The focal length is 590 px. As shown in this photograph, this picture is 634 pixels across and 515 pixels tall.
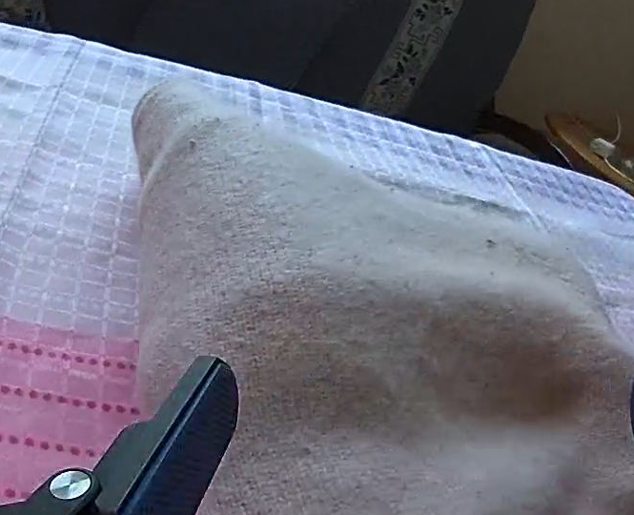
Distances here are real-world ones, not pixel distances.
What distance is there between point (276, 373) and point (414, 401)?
45 millimetres

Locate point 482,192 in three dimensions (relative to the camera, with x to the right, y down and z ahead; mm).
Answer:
(148, -58, 509)

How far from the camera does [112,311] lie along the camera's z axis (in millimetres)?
236

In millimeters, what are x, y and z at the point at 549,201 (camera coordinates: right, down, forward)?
(234, -55, 559)

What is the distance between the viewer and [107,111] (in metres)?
0.36

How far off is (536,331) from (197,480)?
0.15m

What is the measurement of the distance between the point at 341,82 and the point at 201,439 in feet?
4.05

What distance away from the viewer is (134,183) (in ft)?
1.02

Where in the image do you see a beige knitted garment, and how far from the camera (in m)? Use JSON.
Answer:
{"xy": [393, 401], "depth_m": 0.177}

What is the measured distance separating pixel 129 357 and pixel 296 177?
0.10 m

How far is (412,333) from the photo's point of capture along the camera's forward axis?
0.624 feet

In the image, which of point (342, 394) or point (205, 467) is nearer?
point (205, 467)

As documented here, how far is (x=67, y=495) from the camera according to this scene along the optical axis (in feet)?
0.25

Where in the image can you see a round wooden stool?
(628, 170)

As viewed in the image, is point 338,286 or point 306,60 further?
point 306,60

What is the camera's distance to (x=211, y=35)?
104.9cm

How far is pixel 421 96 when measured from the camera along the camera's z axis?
1332 millimetres

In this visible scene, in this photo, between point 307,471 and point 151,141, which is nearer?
point 307,471

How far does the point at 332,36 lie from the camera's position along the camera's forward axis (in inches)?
47.29
